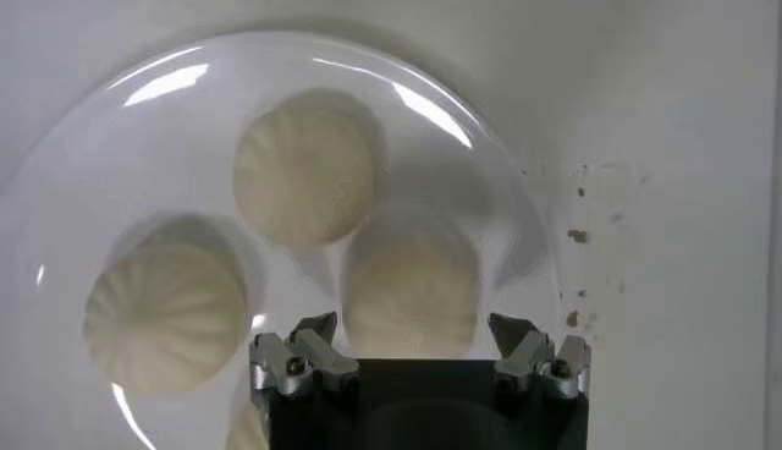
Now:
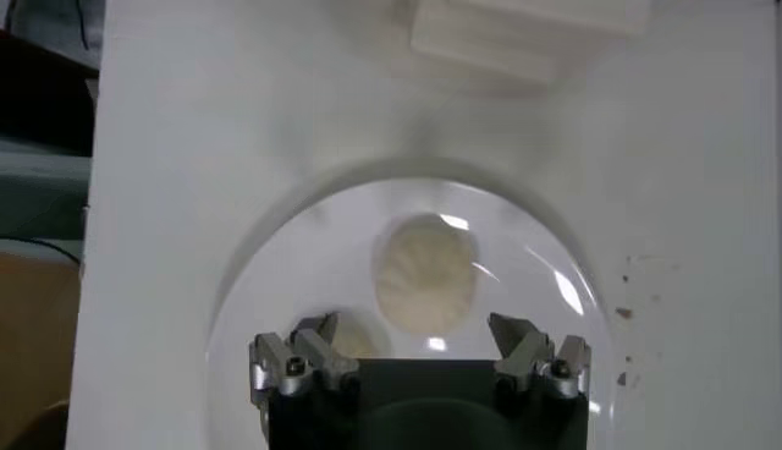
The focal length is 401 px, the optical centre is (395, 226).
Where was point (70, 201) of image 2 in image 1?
out of view
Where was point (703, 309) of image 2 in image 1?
[677, 233]
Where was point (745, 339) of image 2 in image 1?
[726, 270]
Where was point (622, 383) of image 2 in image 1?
[573, 324]
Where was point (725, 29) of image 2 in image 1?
out of view
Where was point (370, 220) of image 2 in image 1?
[235, 99]
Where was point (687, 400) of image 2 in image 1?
[653, 345]
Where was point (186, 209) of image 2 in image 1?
out of view
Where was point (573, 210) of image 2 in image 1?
[516, 101]
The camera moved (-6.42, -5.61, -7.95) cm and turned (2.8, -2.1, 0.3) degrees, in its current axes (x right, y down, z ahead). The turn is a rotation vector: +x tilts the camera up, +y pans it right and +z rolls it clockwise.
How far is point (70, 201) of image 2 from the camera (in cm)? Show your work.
Same point in image 1: out of view, so can't triangulate
Estimated depth ≈ 80.0 cm
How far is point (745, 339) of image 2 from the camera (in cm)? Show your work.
Same point in image 1: (726, 270)
Lens distortion: small
With the camera's turn undone = (726, 270) rotated by (-2.8, 2.1, -0.3) degrees = (754, 290)
Disparity in y = 290 − 339 = -49 px
Pixels from centre = 290 − 226 = 64 px
Depth = (focal length × move down − pixels from centre × move ahead) ÷ disparity = (401 × (-5.61) − 64 × (-7.95)) ÷ (-49) = (-2249.61 − (-508.8)) ÷ (-49) = -1740.81 ÷ (-49) = 35.5 cm
